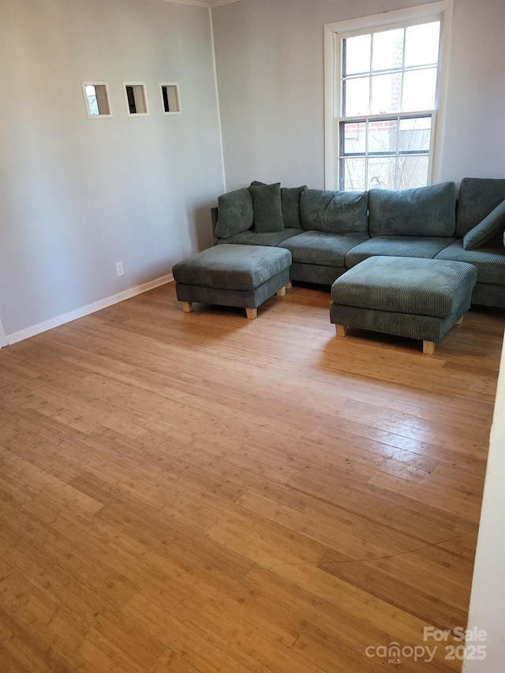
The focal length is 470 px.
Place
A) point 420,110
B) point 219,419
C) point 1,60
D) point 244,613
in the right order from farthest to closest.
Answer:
1. point 420,110
2. point 1,60
3. point 219,419
4. point 244,613

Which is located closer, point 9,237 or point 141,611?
point 141,611

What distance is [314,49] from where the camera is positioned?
4.38 metres

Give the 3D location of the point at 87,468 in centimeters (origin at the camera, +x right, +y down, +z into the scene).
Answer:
(-77, 62, 221)

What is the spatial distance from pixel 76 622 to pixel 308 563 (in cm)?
77

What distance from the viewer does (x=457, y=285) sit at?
296 centimetres

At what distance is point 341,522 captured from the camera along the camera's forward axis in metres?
1.80

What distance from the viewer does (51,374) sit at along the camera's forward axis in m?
3.13

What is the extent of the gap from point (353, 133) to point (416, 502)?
12.2 ft

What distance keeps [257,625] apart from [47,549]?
33.8 inches

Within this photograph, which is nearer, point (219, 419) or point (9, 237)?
point (219, 419)

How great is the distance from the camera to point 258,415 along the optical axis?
2.51 meters

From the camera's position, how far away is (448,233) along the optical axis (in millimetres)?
3938

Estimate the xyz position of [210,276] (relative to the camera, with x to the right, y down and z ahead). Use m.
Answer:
(-0.33, -0.47, 3.73)

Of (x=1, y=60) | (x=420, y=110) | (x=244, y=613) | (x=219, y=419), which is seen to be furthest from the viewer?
(x=420, y=110)

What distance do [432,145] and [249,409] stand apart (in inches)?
120

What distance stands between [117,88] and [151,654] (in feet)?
13.7

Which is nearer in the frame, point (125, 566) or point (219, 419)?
point (125, 566)

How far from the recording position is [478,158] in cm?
394

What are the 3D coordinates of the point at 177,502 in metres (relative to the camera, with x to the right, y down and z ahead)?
(-0.31, 0.69, 1.96)

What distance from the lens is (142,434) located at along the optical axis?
243cm

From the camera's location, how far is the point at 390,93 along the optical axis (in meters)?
4.23

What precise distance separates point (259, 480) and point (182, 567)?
0.51 meters
